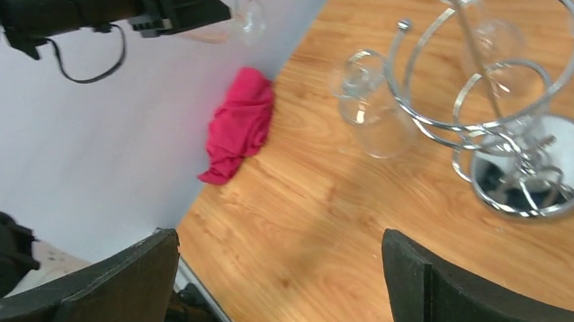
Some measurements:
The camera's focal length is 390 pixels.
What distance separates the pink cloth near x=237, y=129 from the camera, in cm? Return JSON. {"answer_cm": 81.5}
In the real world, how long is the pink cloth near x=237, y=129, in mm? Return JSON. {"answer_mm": 259}
